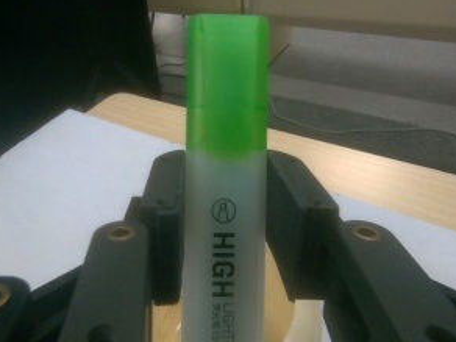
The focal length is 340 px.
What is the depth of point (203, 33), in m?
0.082
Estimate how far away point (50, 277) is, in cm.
30.0
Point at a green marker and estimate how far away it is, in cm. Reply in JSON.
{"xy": [228, 46], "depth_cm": 8.2}
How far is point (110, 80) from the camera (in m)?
1.330
